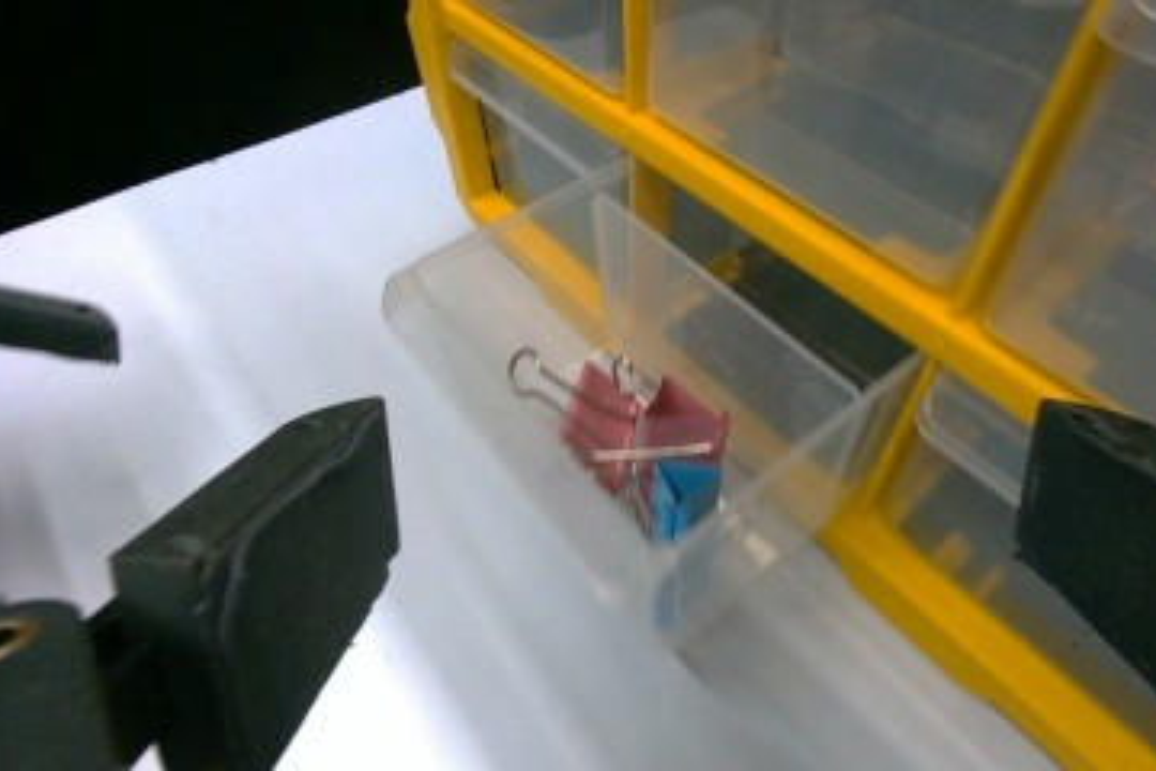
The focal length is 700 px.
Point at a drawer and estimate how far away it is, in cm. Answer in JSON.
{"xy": [505, 297], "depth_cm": 23.3}
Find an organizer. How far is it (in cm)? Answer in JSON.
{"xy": [1029, 168], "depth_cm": 13.3}
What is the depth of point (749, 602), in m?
0.244
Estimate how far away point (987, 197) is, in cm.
14.8
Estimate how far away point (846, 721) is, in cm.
21.9
